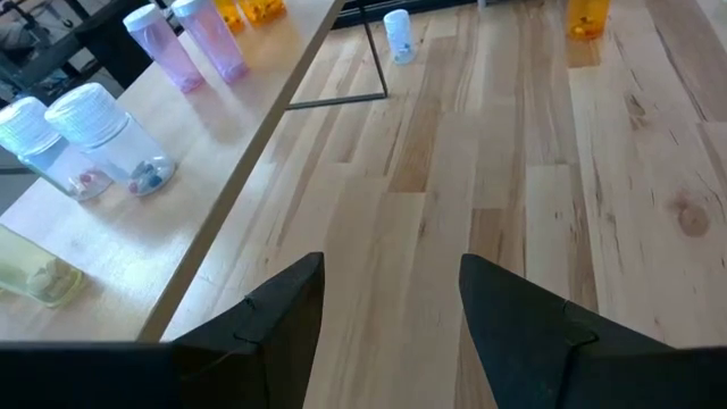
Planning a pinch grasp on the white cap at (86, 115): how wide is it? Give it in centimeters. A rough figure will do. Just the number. 3
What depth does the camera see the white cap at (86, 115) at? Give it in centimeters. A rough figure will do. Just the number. 18
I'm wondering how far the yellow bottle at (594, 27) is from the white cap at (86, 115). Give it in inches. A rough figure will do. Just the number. 19
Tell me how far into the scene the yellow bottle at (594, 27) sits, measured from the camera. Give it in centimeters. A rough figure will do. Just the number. 41
